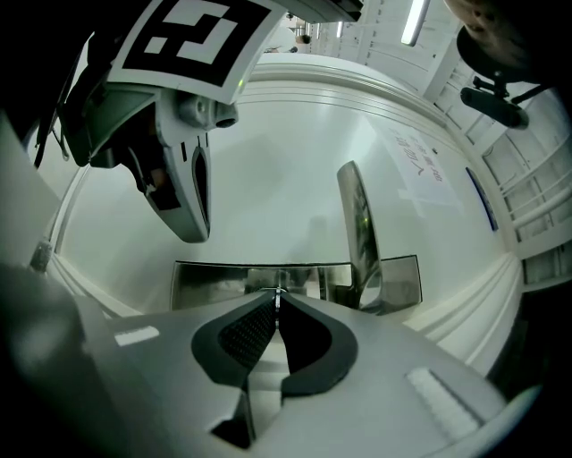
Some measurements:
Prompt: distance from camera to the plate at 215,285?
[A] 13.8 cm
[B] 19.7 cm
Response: [A] 13.8 cm

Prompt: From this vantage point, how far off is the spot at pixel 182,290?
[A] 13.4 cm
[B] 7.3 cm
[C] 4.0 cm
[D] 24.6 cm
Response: [A] 13.4 cm

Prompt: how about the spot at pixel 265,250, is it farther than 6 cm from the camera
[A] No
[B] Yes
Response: [B] Yes

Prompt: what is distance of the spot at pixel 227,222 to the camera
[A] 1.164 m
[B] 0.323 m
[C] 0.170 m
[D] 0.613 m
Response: [C] 0.170 m

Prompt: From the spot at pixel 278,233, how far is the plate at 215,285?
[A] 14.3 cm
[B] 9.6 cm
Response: [B] 9.6 cm

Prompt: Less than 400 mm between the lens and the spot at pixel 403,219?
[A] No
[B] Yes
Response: [B] Yes

